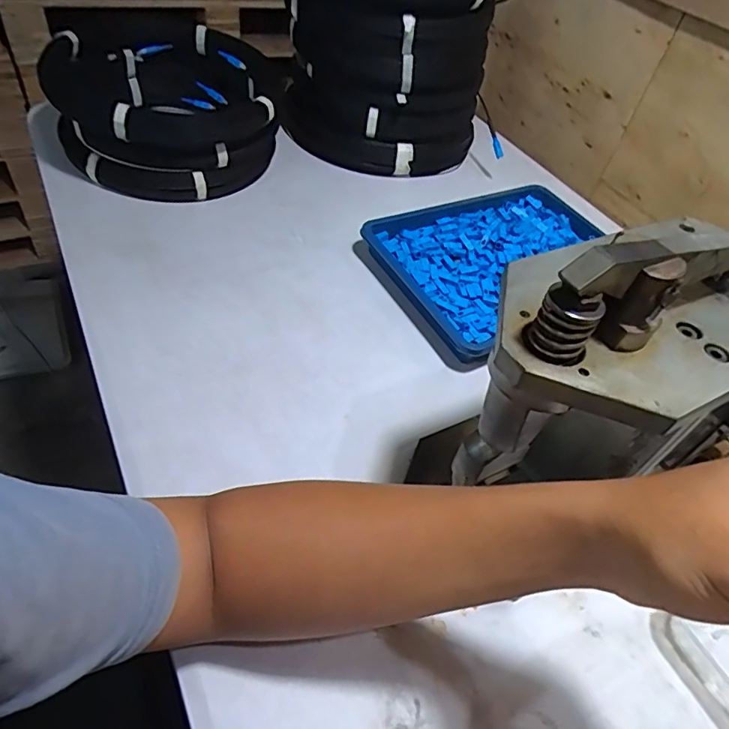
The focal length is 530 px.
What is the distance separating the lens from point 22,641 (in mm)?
219

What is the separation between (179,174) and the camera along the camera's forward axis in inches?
26.15

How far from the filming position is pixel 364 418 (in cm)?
51.7

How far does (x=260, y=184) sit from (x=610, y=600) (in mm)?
643

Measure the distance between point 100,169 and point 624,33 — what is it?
793 millimetres

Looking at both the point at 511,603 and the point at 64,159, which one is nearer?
the point at 511,603

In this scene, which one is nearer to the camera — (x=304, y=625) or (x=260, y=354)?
(x=304, y=625)

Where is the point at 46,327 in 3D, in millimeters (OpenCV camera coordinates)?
(-820, -96, 1364)

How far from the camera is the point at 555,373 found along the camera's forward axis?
27.5 cm

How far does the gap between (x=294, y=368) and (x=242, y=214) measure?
0.262 m

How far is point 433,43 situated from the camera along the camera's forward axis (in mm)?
678

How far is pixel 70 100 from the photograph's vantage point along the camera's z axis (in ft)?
1.896

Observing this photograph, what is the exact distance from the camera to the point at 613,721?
368 millimetres

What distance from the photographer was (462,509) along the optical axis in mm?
273

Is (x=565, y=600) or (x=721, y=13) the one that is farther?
(x=721, y=13)

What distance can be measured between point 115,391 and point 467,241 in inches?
18.16

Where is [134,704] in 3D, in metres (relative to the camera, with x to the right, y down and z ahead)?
(-0.204, 0.302, 0.470)

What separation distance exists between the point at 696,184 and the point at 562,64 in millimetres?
321

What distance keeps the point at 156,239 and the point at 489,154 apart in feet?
1.813

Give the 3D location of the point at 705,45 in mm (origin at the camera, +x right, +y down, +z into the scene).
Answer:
(473, -443, 734)

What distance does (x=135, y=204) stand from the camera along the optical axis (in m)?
0.670

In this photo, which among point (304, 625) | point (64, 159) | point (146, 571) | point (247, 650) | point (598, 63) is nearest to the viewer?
point (146, 571)

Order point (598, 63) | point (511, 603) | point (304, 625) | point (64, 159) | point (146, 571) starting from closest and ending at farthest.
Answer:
point (146, 571), point (304, 625), point (511, 603), point (64, 159), point (598, 63)
